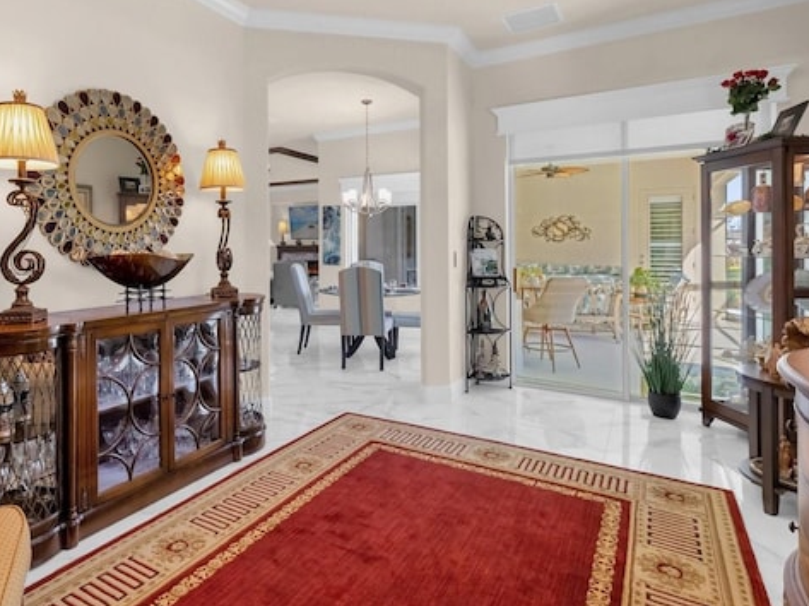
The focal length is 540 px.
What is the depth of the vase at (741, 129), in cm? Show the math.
Endpoints: (741, 115), (741, 145)
Actual size ≈ 18.4 cm
Size in the image = 145 - 115 = 30 px
Depth = focal length · actual size / size in the image = 540 · 18.4 / 30 = 331.2 cm
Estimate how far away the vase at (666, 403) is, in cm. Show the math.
Endpoints: (647, 403), (681, 403)
Actual size ≈ 23.9 cm
Size in the image = 681 - 647 = 34 px
Depth = focal length · actual size / size in the image = 540 · 23.9 / 34 = 379.6 cm
